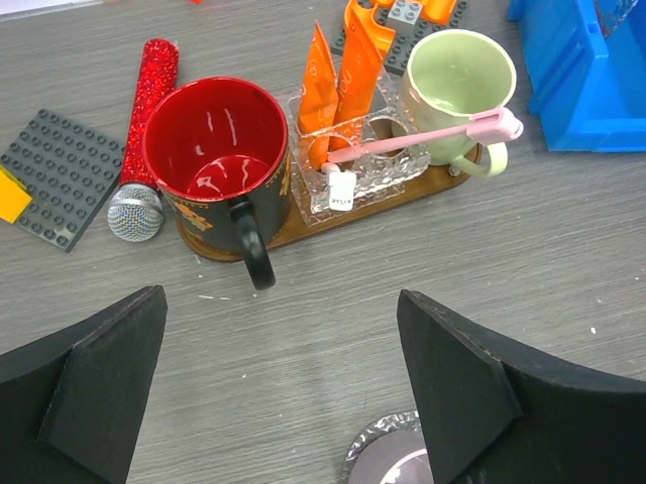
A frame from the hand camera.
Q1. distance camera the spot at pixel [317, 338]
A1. Its depth is about 393 millimeters.

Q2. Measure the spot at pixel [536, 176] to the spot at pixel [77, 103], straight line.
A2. Roughly 504 millimeters in a straight line.

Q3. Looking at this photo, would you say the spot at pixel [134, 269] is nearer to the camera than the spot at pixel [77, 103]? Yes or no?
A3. Yes

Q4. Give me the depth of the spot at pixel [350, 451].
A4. About 359 millimeters from the camera.

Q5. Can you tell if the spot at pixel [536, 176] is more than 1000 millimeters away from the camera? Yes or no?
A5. No

